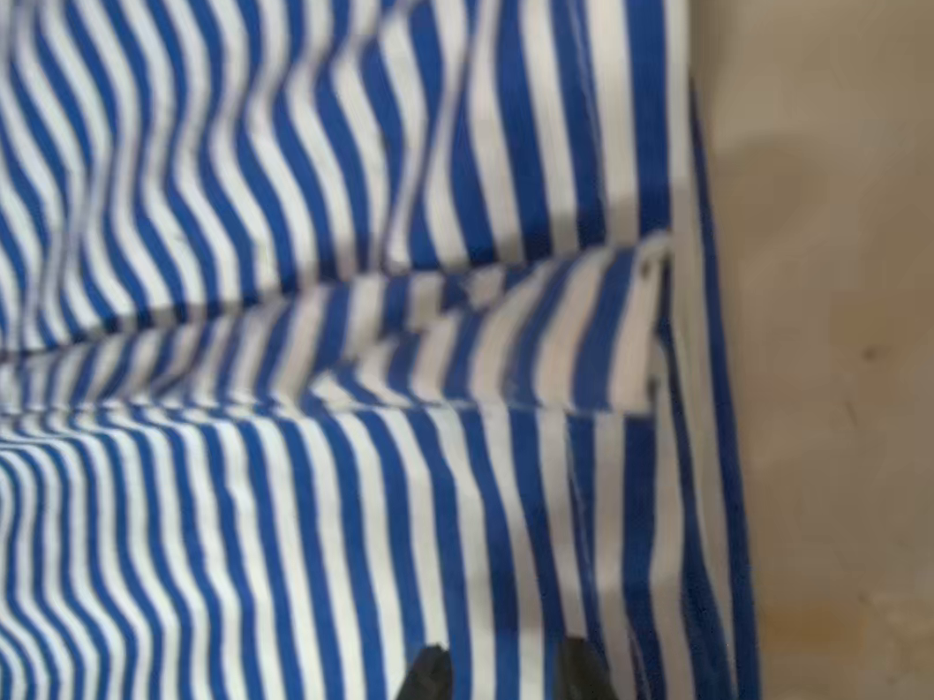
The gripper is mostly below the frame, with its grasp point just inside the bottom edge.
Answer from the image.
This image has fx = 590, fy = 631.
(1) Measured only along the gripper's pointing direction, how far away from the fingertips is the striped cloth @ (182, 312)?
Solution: I'd say 1.9in.
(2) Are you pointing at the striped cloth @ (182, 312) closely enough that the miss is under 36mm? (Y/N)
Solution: N.
